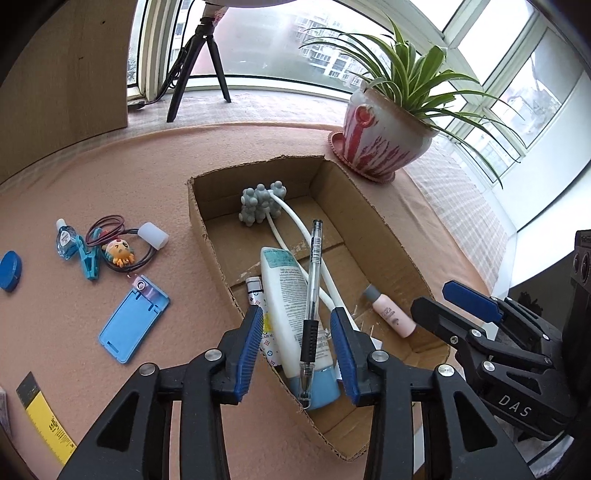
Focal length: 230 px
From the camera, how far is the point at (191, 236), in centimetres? Approximately 21.7cm
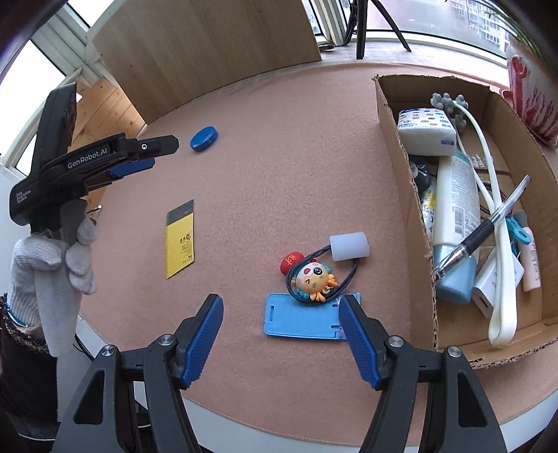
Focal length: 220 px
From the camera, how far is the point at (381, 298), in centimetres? Approximately 15.8cm
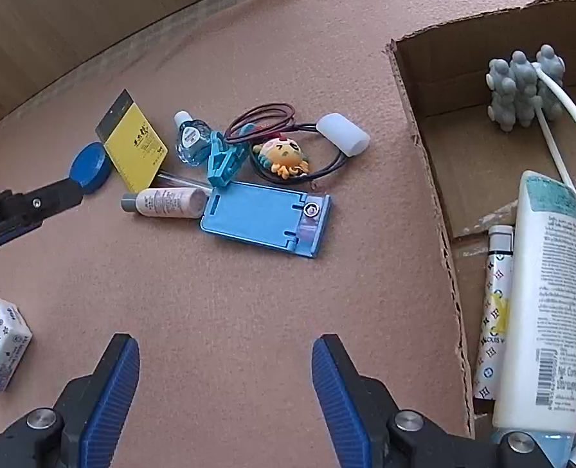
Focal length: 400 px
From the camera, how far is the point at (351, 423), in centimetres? Approximately 7.8cm
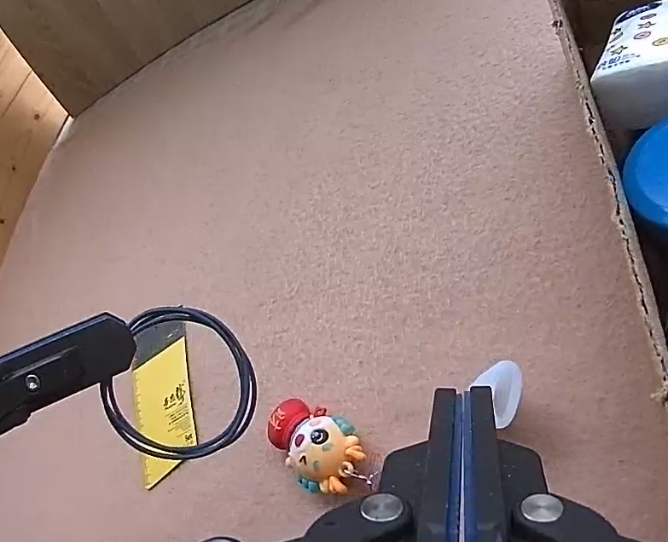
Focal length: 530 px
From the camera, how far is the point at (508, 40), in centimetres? Approximately 26.1cm
